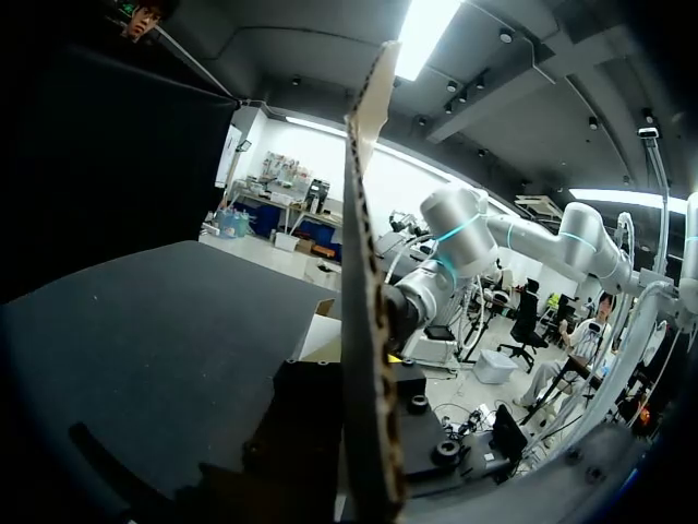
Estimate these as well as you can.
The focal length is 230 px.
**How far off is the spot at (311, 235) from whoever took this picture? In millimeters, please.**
4469

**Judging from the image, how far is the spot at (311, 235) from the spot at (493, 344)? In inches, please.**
150.1

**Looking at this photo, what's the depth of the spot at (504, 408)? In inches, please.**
25.7

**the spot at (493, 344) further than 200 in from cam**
No

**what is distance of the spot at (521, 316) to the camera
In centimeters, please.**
228.9

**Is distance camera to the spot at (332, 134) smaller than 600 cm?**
Yes

